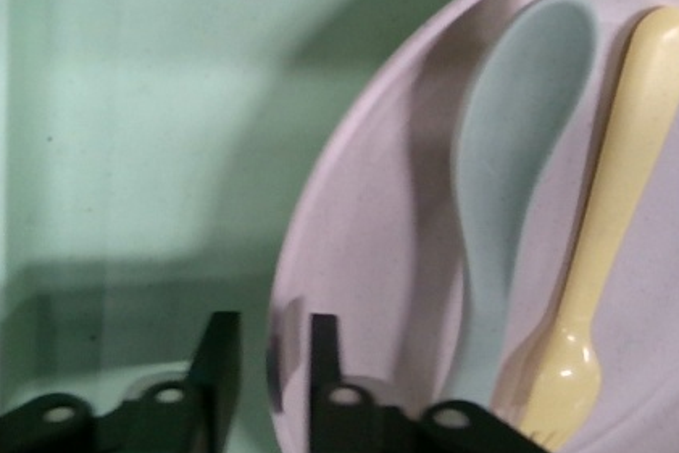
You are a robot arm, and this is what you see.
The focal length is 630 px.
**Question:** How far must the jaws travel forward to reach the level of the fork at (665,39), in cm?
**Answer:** about 2.1 cm

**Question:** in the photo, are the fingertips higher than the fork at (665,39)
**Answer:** no

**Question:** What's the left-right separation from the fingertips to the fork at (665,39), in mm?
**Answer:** 111 mm to the right

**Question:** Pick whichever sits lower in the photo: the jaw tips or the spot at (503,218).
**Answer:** the jaw tips

